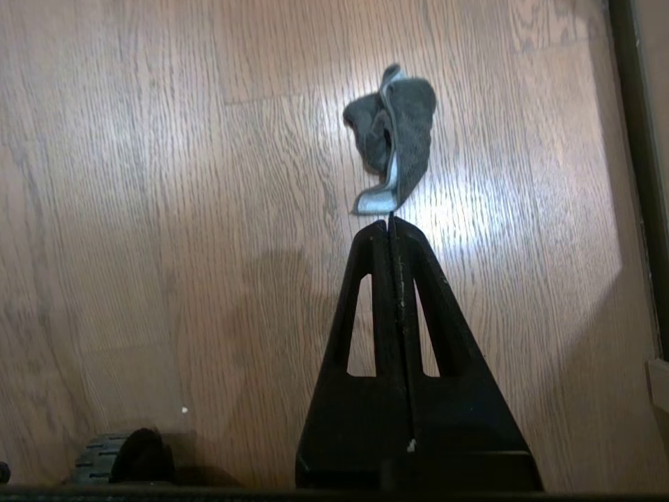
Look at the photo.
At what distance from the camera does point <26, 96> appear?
24 in
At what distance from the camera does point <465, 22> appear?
23 in
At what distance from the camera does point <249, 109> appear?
23 in
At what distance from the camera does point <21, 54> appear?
24 in
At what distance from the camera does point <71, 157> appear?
24 in
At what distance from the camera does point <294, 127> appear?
23 in
